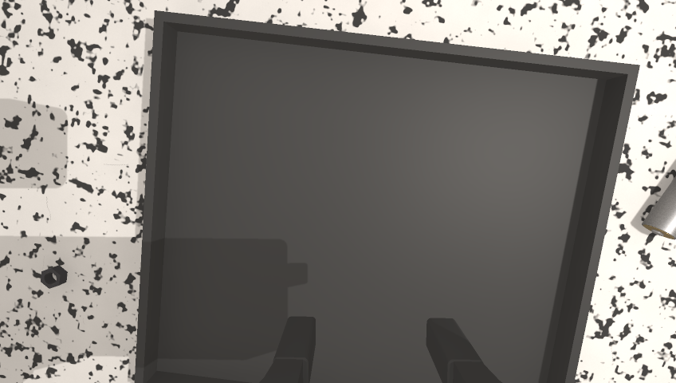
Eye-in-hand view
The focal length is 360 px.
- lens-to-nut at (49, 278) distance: 24.7 cm
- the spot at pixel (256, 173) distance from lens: 23.5 cm
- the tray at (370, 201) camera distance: 23.5 cm
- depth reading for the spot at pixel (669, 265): 23.7 cm
